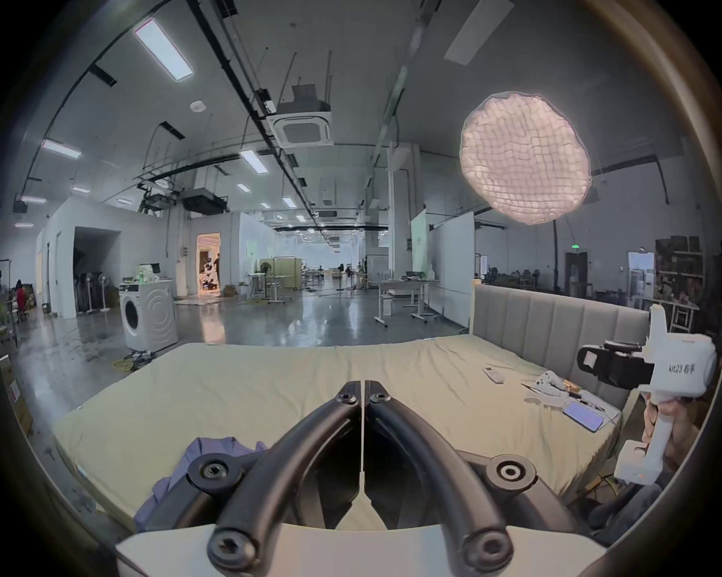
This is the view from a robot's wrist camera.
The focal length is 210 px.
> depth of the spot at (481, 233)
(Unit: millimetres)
around 9161 millimetres
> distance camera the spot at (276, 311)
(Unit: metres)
around 4.673 metres
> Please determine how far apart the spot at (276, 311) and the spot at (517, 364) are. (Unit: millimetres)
around 4716 millimetres
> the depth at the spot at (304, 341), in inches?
around 109.6 inches
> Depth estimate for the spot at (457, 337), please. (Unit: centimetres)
around 132.8 centimetres
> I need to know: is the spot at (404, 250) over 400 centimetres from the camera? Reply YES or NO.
YES
